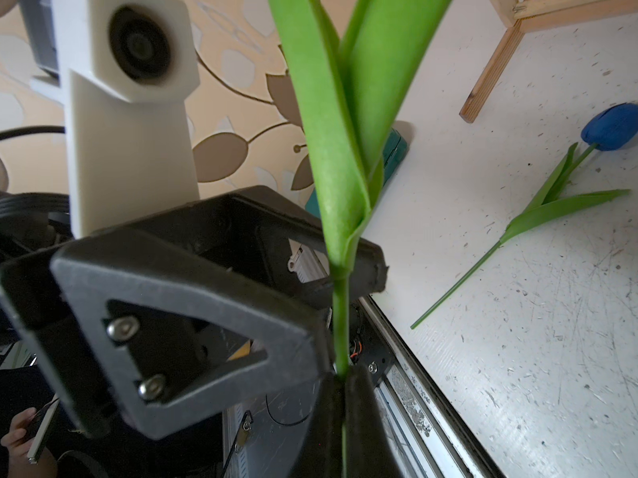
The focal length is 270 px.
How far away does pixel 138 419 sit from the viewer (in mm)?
104

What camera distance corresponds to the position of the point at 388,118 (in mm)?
67

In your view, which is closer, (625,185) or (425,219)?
(625,185)

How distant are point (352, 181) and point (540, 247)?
0.977 feet

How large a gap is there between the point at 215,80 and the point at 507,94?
501 mm

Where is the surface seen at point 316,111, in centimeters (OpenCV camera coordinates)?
(0.0, -3.2, 7.1)

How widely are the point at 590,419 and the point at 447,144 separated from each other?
0.346 meters

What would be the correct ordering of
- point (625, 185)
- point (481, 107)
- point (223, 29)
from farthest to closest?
point (223, 29) > point (481, 107) > point (625, 185)

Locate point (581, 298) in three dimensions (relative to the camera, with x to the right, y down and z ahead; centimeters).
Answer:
(24.2, 5.1, 22.8)

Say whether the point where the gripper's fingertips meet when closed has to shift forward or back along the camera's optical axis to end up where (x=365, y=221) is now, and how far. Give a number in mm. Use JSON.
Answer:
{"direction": "back", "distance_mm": 19}

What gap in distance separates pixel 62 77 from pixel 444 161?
16.71 inches

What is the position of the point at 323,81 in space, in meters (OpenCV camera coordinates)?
(0.001, -0.037, 0.067)

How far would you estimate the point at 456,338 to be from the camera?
314mm

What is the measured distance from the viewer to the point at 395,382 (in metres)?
0.364

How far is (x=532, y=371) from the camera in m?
0.245

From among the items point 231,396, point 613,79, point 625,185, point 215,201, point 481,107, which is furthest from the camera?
point 481,107

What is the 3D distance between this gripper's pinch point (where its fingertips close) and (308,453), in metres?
0.033

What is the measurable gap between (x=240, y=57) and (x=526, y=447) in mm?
672

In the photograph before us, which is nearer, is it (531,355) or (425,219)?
(531,355)

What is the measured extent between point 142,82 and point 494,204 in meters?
0.358

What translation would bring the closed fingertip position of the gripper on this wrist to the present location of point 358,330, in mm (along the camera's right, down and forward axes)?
(57, 88, 334)

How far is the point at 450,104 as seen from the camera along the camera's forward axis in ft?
1.403

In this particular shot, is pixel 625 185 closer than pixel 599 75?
Yes

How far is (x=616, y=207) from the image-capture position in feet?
0.732

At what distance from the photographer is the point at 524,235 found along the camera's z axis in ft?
0.923

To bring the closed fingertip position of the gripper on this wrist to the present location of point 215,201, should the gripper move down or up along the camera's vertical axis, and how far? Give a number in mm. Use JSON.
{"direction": "up", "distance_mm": 67}

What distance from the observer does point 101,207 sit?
4.47 inches
